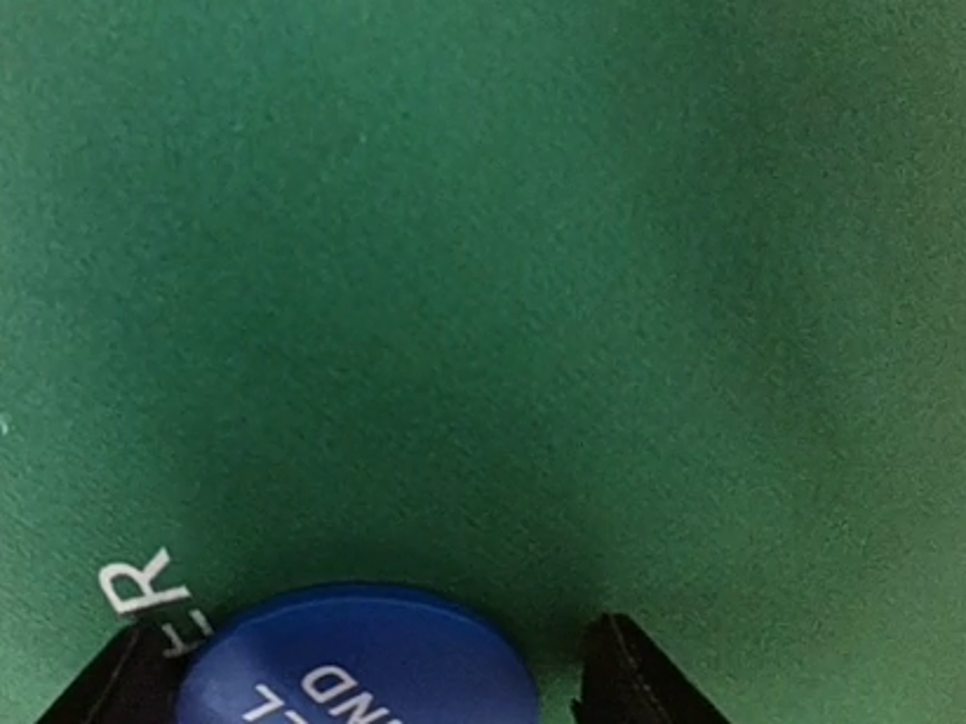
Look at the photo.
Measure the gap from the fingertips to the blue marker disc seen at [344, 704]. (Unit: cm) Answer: 0.7
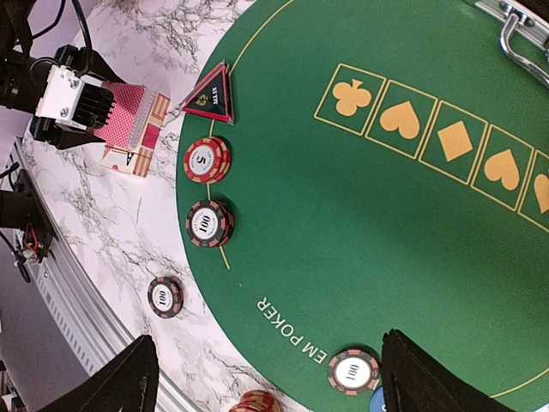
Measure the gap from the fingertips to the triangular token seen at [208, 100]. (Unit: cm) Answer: 23.7
